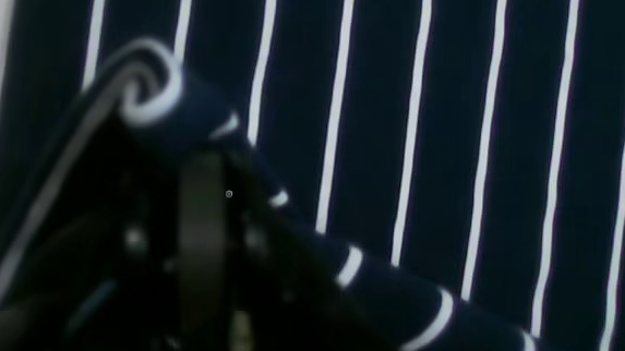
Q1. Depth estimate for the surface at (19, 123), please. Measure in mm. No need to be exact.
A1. 164

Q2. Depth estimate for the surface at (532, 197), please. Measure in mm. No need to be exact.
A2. 224

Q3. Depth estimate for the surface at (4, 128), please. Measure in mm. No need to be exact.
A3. 163

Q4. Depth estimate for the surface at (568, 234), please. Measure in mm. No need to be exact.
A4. 228

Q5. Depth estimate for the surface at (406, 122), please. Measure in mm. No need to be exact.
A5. 207

